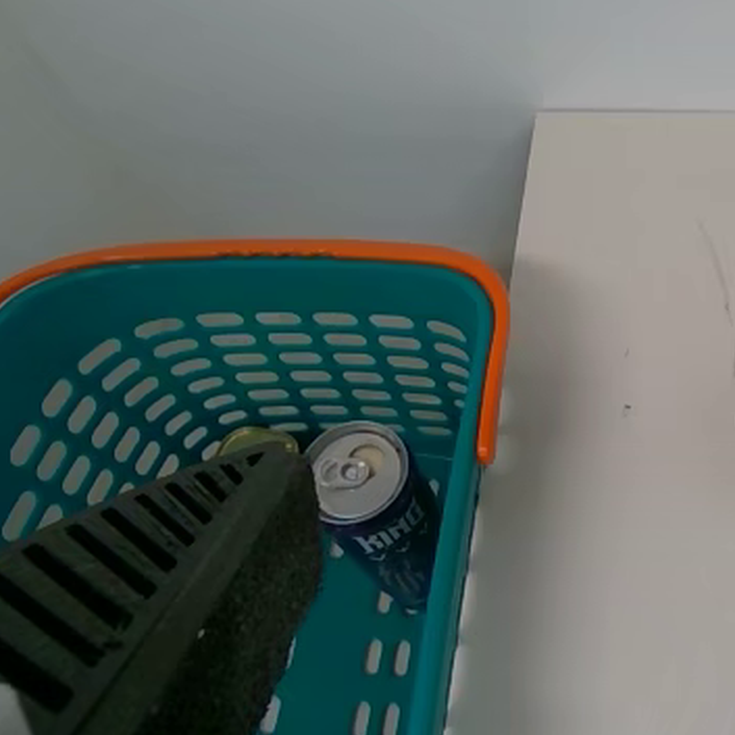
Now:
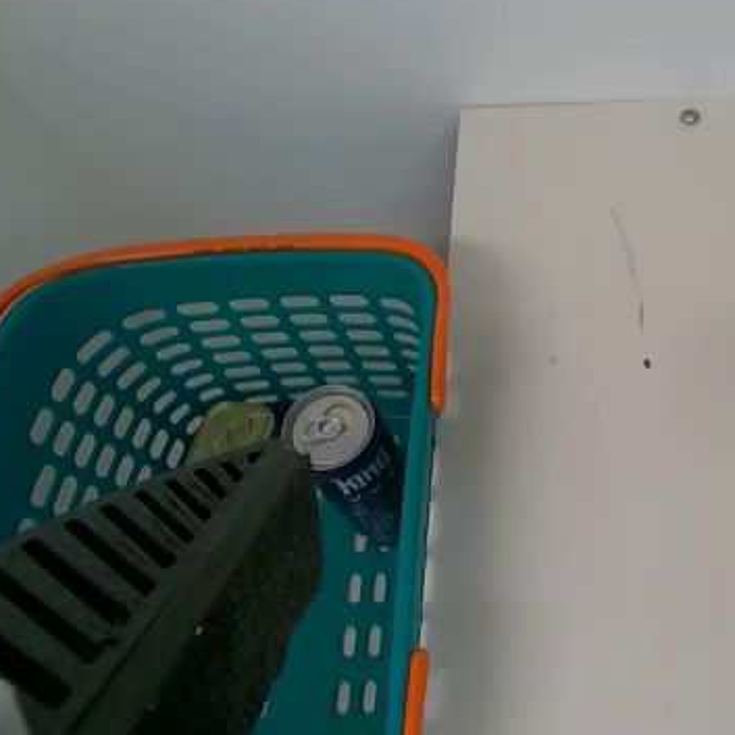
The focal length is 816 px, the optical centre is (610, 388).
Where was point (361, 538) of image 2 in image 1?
[385, 597]
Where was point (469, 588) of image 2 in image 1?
[506, 687]
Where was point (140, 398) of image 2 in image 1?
[150, 418]
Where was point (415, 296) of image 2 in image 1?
[468, 321]
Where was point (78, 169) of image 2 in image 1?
[114, 160]
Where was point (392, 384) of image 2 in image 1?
[436, 420]
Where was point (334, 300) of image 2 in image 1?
[375, 320]
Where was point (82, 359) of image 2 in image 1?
[83, 369]
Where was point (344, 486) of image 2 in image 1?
[367, 543]
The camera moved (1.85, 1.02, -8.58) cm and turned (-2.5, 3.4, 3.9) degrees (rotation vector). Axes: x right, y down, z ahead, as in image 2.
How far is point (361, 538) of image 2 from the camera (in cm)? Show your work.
Same point in image 1: (385, 597)
Lens distortion: small
Corrected for the turn = (385, 597) rotated by (2.5, -3.4, -3.9) degrees = (348, 579)
Parallax in y = 579 - 538 = 41 px
Pixels from centre = 579 - 388 = 191 px
Depth = (focal length × move down - pixels from centre × move ahead) / parallax = (816 × 1.02 - 191 × (-8.58)) / 41 = (832.32 - (-1638.78)) / 41 = 2471.1 / 41 = 60.3 cm
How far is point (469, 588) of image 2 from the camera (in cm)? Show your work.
Same point in image 1: (506, 687)
Lens distortion: small
Corrected for the turn = (506, 687) rotated by (2.5, -3.4, -3.9) degrees = (478, 658)
Parallax in y = 658 - 588 = 70 px
Pixels from centre = 658 - 388 = 270 px
Depth = (focal length × move down - pixels from centre × move ahead) / parallax = (816 × 1.02 - 270 × (-8.58)) / 70 = (832.32 - (-2316.6)) / 70 = 3148.92 / 70 = 45.0 cm
